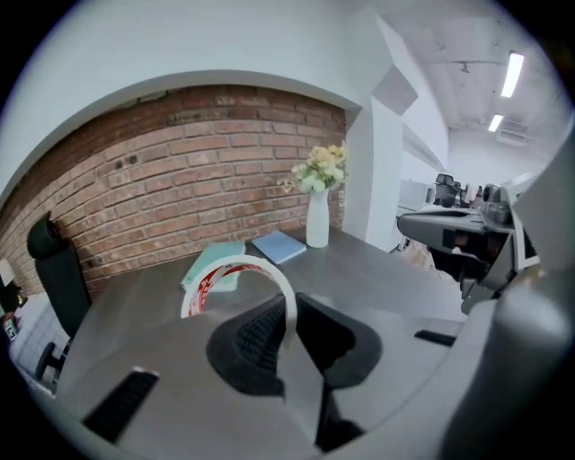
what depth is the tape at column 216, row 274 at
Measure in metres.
0.118
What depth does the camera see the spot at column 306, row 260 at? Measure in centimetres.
47.7
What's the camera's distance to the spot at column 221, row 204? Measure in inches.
20.9
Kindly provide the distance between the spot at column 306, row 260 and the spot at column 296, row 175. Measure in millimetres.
301
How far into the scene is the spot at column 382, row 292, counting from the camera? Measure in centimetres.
30.8
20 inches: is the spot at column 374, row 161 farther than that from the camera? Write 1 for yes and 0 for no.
1
